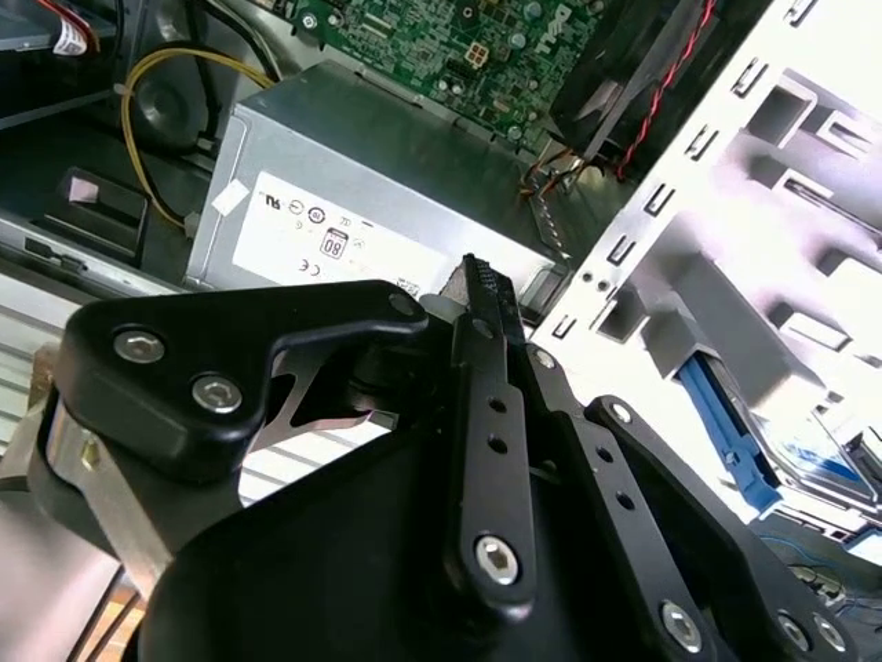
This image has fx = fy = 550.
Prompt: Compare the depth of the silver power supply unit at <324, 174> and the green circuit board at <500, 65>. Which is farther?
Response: The green circuit board is deeper.

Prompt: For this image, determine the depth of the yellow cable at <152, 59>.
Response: Roughly 27.8cm from the viewpoint.

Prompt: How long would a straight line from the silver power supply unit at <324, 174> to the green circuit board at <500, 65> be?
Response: ~15.9cm

